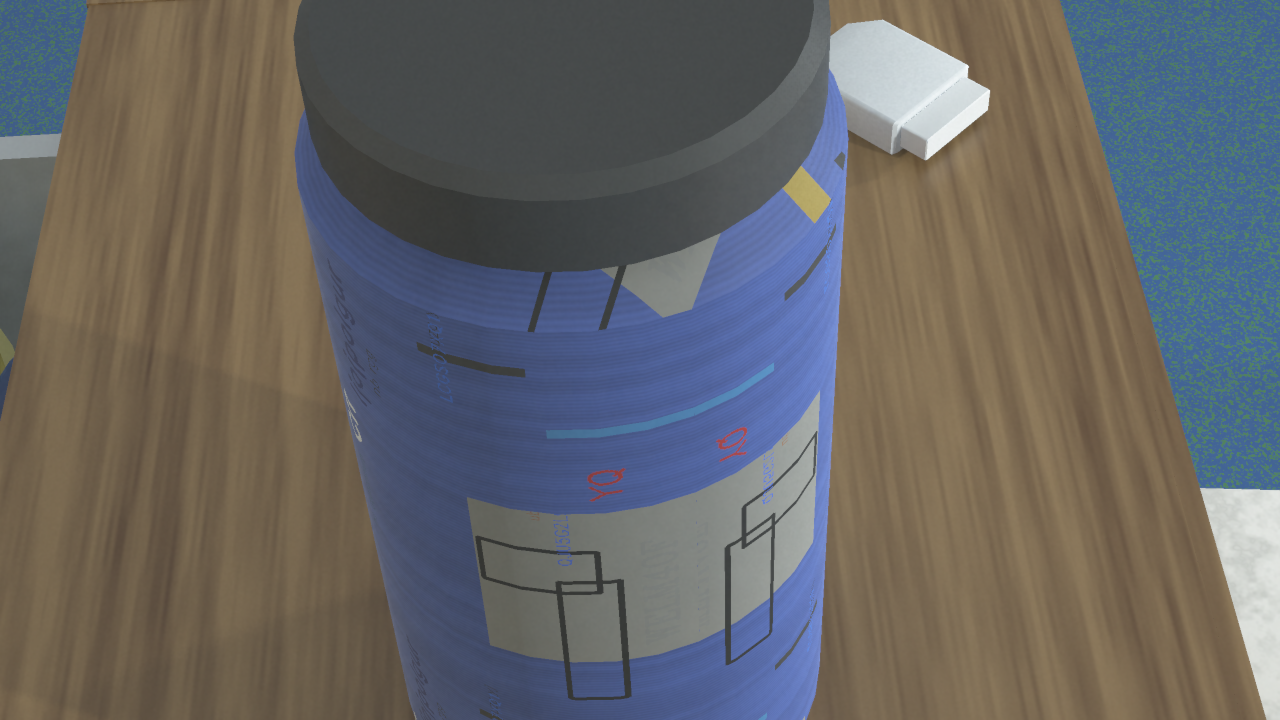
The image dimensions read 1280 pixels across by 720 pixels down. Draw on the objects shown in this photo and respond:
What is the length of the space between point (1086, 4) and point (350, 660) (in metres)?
1.825

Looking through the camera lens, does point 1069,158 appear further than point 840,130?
Yes

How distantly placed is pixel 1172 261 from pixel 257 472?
154.1cm

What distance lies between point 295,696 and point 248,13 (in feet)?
0.609

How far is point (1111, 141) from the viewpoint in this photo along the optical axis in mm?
1925

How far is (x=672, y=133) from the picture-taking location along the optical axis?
22.6cm

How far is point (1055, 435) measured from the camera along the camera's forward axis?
1.243ft

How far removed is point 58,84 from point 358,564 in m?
1.775

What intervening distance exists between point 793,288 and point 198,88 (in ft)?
0.792

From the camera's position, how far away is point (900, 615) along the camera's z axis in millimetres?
354

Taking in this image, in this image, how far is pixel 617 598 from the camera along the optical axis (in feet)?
0.895

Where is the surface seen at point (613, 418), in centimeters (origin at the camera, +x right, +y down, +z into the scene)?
(-0.3, 0.7, 24.6)

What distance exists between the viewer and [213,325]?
0.405 meters

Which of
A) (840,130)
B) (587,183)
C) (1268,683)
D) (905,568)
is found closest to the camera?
(587,183)

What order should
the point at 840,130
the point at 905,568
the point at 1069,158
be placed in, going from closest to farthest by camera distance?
1. the point at 840,130
2. the point at 905,568
3. the point at 1069,158

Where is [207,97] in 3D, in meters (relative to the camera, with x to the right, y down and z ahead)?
(-0.095, -0.057, 0.451)

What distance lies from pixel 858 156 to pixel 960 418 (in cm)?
7.3

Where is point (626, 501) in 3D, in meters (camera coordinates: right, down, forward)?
(-0.002, 0.018, 0.258)

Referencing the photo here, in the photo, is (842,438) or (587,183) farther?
(842,438)

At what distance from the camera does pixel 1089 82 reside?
6.501 ft

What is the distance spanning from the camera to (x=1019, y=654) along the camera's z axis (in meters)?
0.348

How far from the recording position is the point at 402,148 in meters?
0.226

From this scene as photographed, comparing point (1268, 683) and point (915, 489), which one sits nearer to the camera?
point (915, 489)
